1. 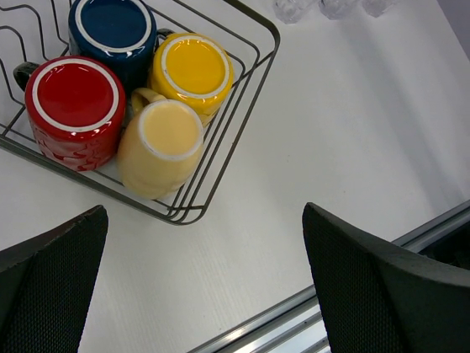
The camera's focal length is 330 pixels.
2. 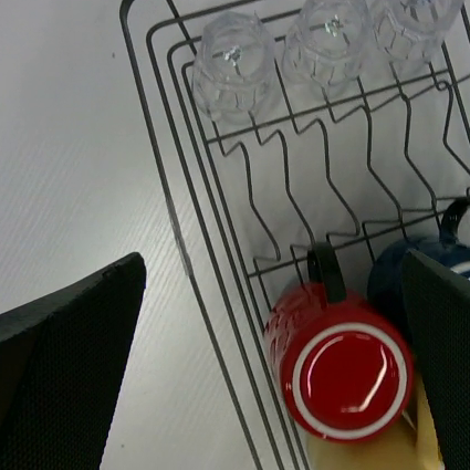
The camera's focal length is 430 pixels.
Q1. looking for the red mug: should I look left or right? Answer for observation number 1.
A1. Left

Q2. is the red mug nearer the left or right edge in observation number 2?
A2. Right

